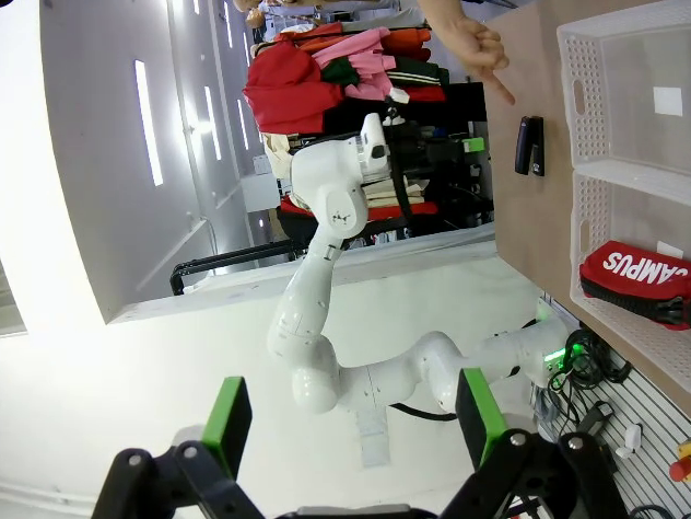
Q: I want to know how far pixel <217, 300> is from the camera.
A: 197 cm
B: 100 cm
C: 392 cm
A: A: 197 cm
Q: I want to know how far pixel <205, 34> is from the camera.
A: 472 cm
B: 226 cm
C: 984 cm
D: 2052 cm
A: A: 472 cm
Q: I want to know how far pixel <63, 241> is from the camera.
A: 605 cm
B: 91 cm
C: 322 cm
D: 171 cm
A: D: 171 cm
Q: I want to know how far pixel <73, 362> is from the camera.
A: 392 cm
B: 194 cm
A: B: 194 cm
